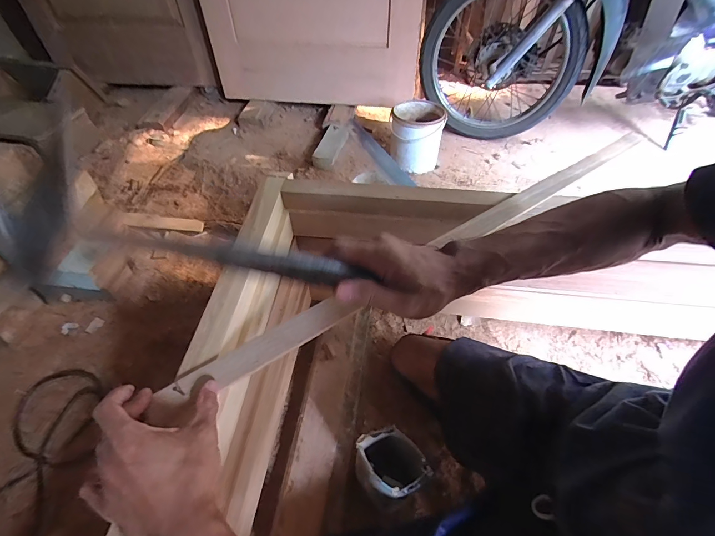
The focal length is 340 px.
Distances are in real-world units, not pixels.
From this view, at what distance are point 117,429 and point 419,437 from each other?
0.55 m

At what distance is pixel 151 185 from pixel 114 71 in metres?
0.79

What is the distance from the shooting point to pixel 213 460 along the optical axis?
11.67 inches

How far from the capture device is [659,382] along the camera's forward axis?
767mm

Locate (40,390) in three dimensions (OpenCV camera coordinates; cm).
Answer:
(-66.9, 26.0, 72.0)

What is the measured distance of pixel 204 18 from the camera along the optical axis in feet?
4.16

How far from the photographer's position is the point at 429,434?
68.3 cm

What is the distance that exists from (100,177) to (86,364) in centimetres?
71.4

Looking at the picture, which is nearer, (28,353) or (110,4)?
(28,353)

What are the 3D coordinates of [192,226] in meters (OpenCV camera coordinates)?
(-0.493, -0.124, 1.020)

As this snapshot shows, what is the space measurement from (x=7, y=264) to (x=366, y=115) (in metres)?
1.25

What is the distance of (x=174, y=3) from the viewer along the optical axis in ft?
4.20

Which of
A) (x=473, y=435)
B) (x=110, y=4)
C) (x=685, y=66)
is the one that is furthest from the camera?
(x=110, y=4)

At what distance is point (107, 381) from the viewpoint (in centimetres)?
73.4

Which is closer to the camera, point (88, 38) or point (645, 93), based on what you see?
point (645, 93)

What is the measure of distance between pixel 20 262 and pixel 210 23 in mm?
1053

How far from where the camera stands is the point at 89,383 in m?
0.73

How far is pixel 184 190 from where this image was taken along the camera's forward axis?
1.14m

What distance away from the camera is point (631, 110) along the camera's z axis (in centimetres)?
147.9

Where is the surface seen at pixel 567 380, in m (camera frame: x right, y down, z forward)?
(0.327, 0.175, 0.532)

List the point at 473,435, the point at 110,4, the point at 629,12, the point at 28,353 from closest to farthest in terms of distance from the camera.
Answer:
the point at 473,435 < the point at 28,353 < the point at 629,12 < the point at 110,4

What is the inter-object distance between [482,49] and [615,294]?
35.93 inches

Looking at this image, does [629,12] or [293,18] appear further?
[293,18]
